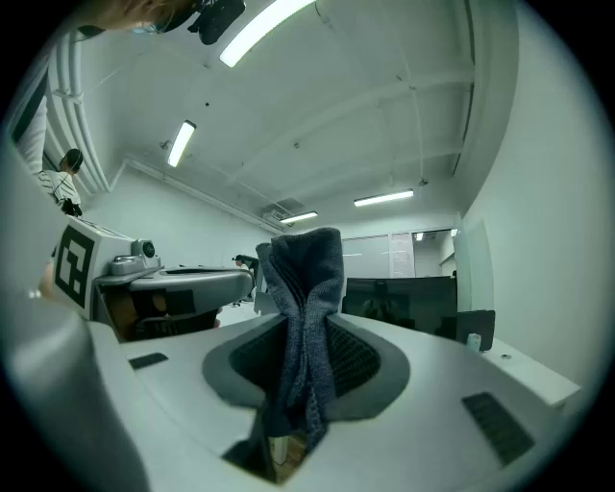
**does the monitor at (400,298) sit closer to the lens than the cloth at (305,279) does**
No.

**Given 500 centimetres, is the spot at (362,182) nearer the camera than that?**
Yes.

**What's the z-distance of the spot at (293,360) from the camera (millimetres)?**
87 millimetres.

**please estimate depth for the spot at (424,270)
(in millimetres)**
It's roughly 4799 millimetres from the lens.

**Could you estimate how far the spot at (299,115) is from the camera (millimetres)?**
It's roughly 1834 millimetres from the lens.

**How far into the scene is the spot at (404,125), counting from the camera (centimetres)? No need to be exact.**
Its depth is about 173 centimetres.

